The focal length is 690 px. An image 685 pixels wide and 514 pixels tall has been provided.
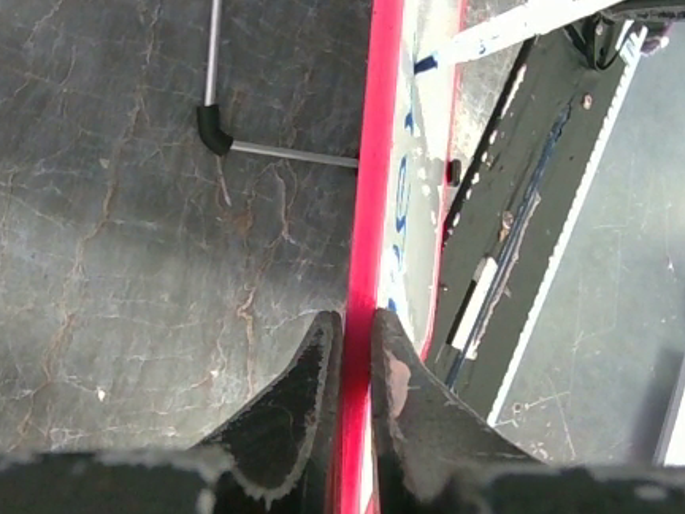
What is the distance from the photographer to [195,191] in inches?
13.18

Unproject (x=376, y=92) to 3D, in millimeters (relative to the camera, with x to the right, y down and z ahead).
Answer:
(7, -33, 139)

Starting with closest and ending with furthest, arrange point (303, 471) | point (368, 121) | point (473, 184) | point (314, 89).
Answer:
1. point (303, 471)
2. point (368, 121)
3. point (314, 89)
4. point (473, 184)

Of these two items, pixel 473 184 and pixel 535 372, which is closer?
pixel 473 184

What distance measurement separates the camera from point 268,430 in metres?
0.086

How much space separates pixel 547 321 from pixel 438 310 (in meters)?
0.128

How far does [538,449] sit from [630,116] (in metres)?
0.297

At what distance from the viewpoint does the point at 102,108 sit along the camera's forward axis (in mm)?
302

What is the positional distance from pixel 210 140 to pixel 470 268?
219 mm

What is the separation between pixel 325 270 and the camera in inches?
15.49

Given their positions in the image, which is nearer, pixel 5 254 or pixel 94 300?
pixel 5 254

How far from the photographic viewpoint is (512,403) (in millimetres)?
528

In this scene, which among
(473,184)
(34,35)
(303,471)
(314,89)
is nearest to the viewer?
(303,471)

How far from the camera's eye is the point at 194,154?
33.2 cm

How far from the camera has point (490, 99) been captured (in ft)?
1.538

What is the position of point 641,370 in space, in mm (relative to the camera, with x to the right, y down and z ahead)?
(291, 110, 658)

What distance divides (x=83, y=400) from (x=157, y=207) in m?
0.094

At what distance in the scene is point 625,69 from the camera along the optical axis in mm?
572

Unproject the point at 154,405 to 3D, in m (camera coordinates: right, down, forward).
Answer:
(-0.091, 0.072, 0.337)

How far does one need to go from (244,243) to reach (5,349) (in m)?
0.121

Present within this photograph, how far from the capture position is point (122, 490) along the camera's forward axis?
0.115 feet

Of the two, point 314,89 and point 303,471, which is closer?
point 303,471

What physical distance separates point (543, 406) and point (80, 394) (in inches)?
14.78
